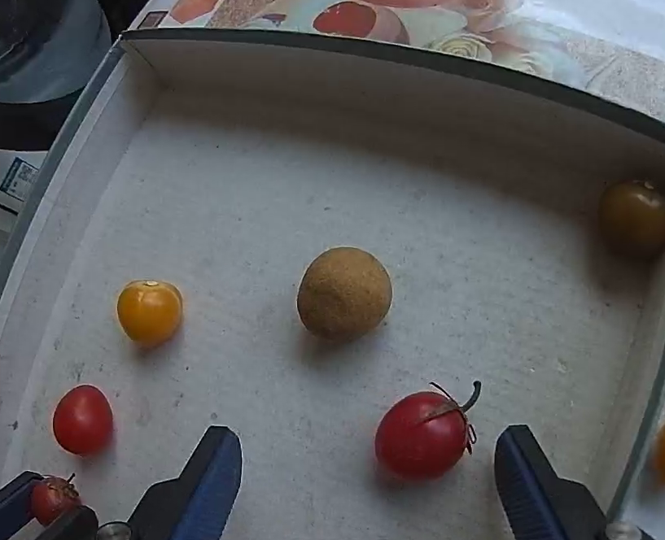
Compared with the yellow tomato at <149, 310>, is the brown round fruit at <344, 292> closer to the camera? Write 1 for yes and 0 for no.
1
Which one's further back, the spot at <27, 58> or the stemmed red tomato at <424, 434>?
spot at <27, 58>
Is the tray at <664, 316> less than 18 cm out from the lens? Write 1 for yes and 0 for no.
1
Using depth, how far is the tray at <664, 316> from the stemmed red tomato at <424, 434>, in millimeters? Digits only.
65
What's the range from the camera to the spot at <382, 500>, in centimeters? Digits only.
12.7
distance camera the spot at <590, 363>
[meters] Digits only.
0.122
